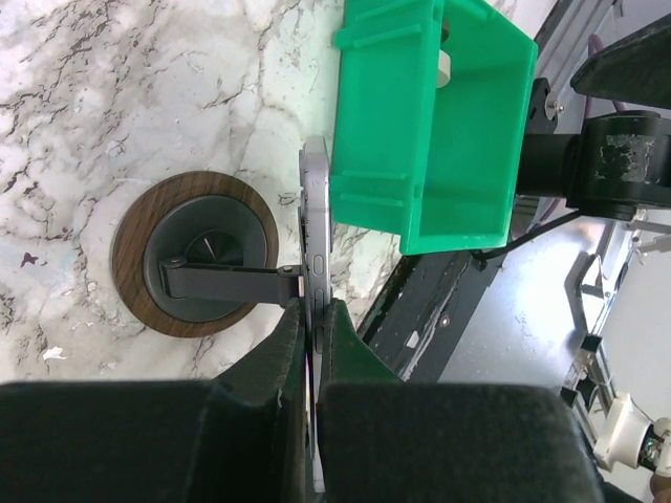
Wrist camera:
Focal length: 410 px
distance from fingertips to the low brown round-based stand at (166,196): 0.109 m
